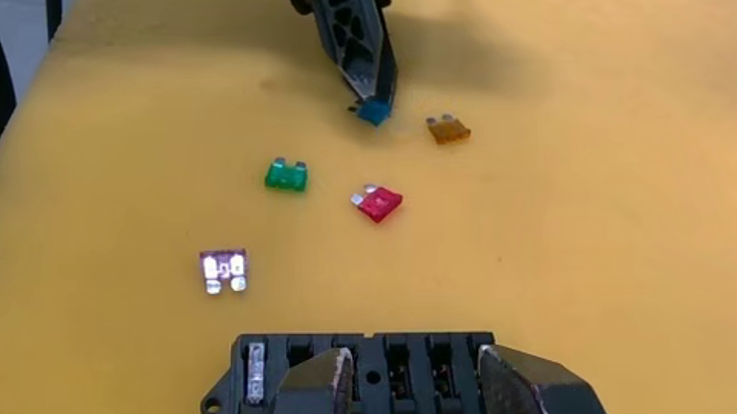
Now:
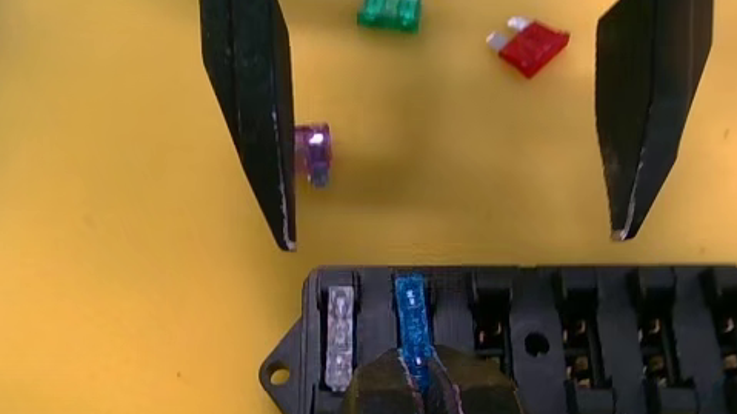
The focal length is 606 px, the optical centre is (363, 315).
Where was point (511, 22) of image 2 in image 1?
[365, 187]
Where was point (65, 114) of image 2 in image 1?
[57, 237]
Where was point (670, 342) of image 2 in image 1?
[451, 376]
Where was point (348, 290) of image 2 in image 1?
[261, 345]
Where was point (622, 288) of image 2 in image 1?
[422, 345]
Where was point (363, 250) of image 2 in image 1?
[268, 330]
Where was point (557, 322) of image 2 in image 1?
[385, 365]
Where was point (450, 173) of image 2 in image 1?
[325, 282]
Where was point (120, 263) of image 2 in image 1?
[99, 338]
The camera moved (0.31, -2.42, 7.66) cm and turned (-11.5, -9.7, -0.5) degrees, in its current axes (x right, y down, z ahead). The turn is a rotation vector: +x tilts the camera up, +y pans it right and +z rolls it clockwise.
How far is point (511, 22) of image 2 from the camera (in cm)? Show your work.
Match in image 1: (365, 187)
Lens distortion: small
Corrected for the turn = (365, 187) rotated by (11.5, 9.7, 0.5) degrees = (474, 49)
Parallax in x = 474 - 511 = -37 px
Pixels from centre = 474 - 363 = 111 px
Depth = (focal length × move right - pixels from centre × move ahead) / parallax = (606 × 0.31 - 111 × 7.66) / (-37) = (187.86 - 850.26) / (-37) = -662.4 / (-37) = 17.9 cm
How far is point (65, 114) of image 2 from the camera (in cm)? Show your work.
Match in image 1: (57, 237)
Lens distortion: small
Corrected for the turn = (57, 237) rotated by (11.5, 9.7, 0.5) degrees = (167, 116)
Parallax in x = 167 - 65 = 102 px
Pixels from centre = 167 - 363 = -196 px
Depth = (focal length × move right - pixels from centre × move ahead) / parallax = (606 × 0.31 - (-196) × 7.66) / 102 = (187.86 - (-1501.36)) / 102 = 1689.22 / 102 = 16.6 cm
